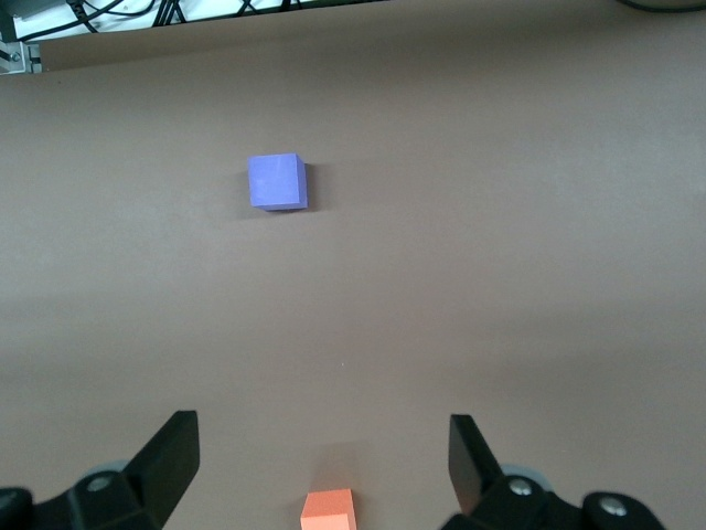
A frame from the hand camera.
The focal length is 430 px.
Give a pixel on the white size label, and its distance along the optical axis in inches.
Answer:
Not visible
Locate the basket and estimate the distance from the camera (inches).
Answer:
Not in view
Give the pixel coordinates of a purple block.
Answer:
column 277, row 182
